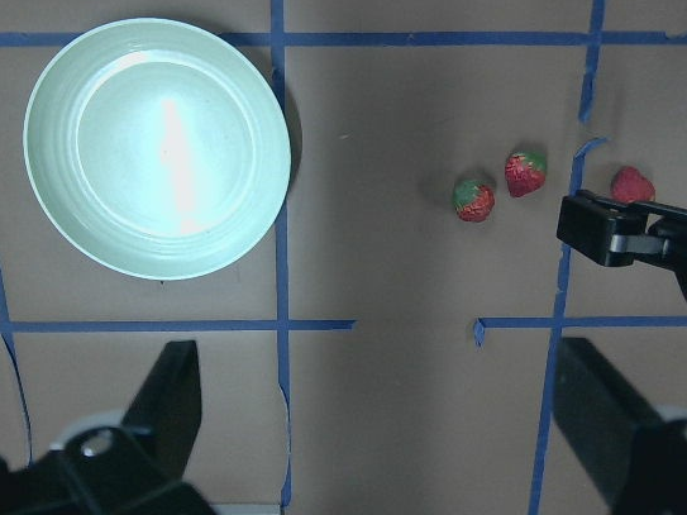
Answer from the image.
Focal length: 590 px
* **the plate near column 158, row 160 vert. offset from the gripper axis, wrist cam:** up 1.3 centimetres
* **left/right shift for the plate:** left 15.4 centimetres
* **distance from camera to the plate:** 46.1 centimetres
